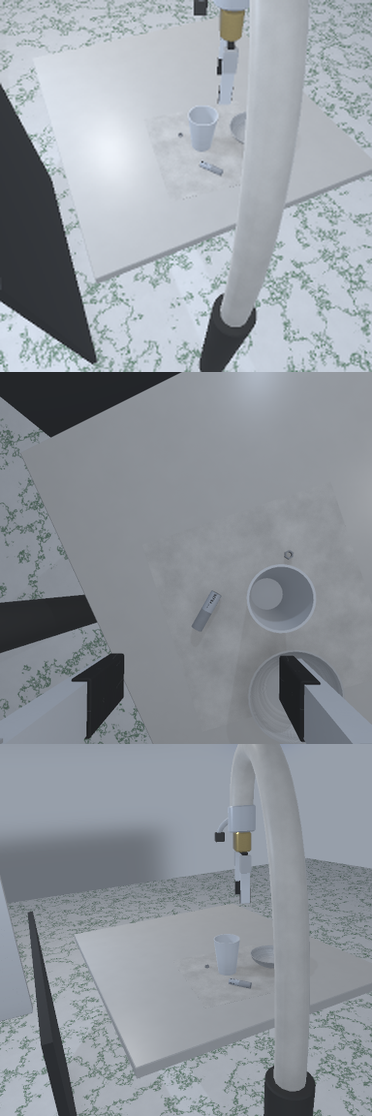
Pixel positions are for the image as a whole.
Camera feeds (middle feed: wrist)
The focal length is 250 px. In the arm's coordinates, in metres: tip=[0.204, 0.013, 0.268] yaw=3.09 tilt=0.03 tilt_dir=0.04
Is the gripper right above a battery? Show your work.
Battery: at (206, 611)
Where the gripper would land: (218, 615)
Offset right in the picture ≈ -0.017 m
Offset up in the picture ≈ 0.009 m
Picture right, in the arm's axes = (cos(yaw), sin(yaw)) = (cos(3.09), sin(3.09)) = (-0.999, 0.052)
Picture up, in the arm's axes = (-sin(yaw), cos(yaw)) = (-0.052, -0.999)
Move = offset right · picture right + offset up · picture up = -0.017 · (-0.999, 0.052) + 0.009 · (-0.052, -0.999) = (0.017, -0.010) m
Target = tip + move = (0.204, 0.013) + (0.017, -0.010) = (0.221, 0.003) m
Distance to move = √(0.017² + (-0.010)²) = 0.01972 m
Lined up (within 0.02 m)? 0.01972 < 0.02, so yes
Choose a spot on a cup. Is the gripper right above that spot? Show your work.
Cup: at (281, 598)
Where the gripper would land: (218, 615)
Offset right in the picture ≈ 0.100 m
Offset up in the picture ≈ 0.029 m
Picture right, in the arm's axes = (cos(yaw), sin(yaw)) = (cos(3.09), sin(3.09)) = (-0.999, 0.052)
Picture up, in the arm's axes = (-sin(yaw), cos(yaw)) = (-0.052, -0.999)
Move = offset right · picture right + offset up · picture up = 0.100 · (-0.999, 0.052) + 0.029 · (-0.052, -0.999) = (-0.101, -0.024) m
Target = tip + move = (0.204, 0.013) + (-0.101, -0.024) = (0.103, -0.011) m
Distance to move = √((-0.101)² + (-0.024)²) = 0.104 m
Lined up (within 0.02 m)? 0.104 ≥ 0.02, so no
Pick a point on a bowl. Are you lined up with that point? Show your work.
Bowl: at (268, 694)
Where the gripper would land: (218, 615)
Offset right in the picture ≈ 0.082 m
Offset up in the picture ≈ -0.124 m
Picture right, in the arm's axes = (cos(yaw), sin(yaw)) = (cos(3.09), sin(3.09)) = (-0.999, 0.052)
Picture up, in the arm's axes = (-sin(yaw), cos(yaw)) = (-0.052, -0.999)
Move = offset right · picture right + offset up · picture up = 0.082 · (-0.999, 0.052) + (-0.124) · (-0.052, -0.999) = (-0.075, 0.128) m
Target = tip + move = (0.204, 0.013) + (-0.075, 0.128) = (0.129, 0.141) m
Distance to move = √((-0.075)² + 0.128²) = 0.148 m
Lined up (within 0.02 m)? 0.148 ≥ 0.02, so no
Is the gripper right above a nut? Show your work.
Nut: at (286, 555)
Where the gripper would land: (218, 615)
Offset right in the picture ≈ 0.105 m
Offset up in the picture ≈ 0.098 m
Picture right, in the arm's axes = (cos(yaw), sin(yaw)) = (cos(3.09), sin(3.09)) = (-0.999, 0.052)
Picture up, in the arm's axes = (-sin(yaw), cos(yaw)) = (-0.052, -0.999)
Move = offset right · picture right + offset up · picture up = 0.105 · (-0.999, 0.052) + 0.098 · (-0.052, -0.999) = (-0.110, -0.092) m
Target = tip + move = (0.204, 0.013) + (-0.110, -0.092) = (0.094, -0.079) m
Distance to move = √((-0.110)² + (-0.092)²) = 0.143 m
Lined up (within 0.02 m)? 0.143 ≥ 0.02, so no
